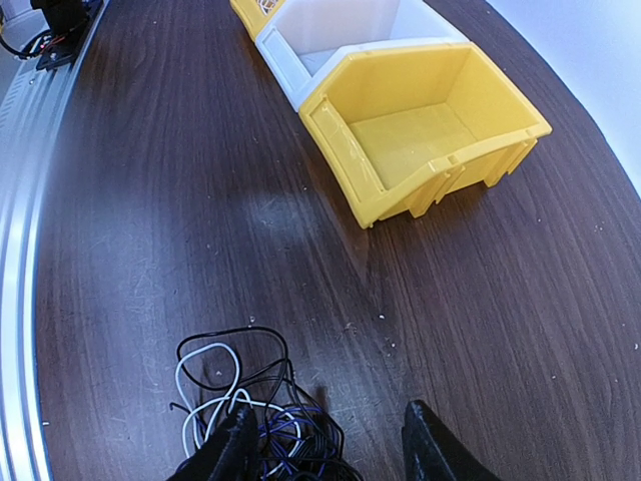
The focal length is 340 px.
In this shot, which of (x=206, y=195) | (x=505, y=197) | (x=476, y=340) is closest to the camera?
(x=476, y=340)

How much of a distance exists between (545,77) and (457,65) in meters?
0.26

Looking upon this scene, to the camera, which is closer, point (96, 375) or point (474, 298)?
point (96, 375)

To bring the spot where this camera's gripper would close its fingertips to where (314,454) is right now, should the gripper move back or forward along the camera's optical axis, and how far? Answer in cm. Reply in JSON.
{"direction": "forward", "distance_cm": 8.2}

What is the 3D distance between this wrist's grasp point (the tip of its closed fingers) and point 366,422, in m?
0.13

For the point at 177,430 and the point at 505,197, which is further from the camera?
the point at 505,197

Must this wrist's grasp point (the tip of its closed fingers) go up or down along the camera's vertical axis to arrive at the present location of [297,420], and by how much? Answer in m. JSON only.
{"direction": "down", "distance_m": 0.058}

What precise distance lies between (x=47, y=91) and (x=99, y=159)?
18.3cm

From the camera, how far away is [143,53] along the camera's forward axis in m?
0.34

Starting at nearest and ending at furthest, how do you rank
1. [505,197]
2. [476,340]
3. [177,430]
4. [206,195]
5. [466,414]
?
[177,430] → [466,414] → [476,340] → [206,195] → [505,197]

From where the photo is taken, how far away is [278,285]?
0.24 m

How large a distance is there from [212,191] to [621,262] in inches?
16.88

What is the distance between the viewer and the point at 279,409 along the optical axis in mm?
193

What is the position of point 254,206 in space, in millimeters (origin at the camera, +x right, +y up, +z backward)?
(-55, 24, -261)

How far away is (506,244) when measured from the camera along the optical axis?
0.27 m

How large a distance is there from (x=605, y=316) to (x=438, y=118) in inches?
10.47

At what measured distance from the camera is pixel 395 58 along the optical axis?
250mm

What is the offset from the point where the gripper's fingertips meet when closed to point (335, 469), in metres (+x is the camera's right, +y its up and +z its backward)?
(0.004, -0.084, -0.080)

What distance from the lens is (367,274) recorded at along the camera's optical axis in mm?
248

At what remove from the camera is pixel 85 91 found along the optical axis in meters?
0.30

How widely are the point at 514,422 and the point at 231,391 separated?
210 millimetres

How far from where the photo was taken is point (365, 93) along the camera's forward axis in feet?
0.90

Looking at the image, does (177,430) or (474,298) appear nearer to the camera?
(177,430)

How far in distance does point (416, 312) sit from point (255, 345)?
11.6 cm

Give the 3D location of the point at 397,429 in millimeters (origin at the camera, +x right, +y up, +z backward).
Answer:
(48, -129, -201)

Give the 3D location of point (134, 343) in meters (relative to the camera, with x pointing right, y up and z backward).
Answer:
(-0.134, -0.074, -0.206)

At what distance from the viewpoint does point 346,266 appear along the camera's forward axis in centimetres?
24.8
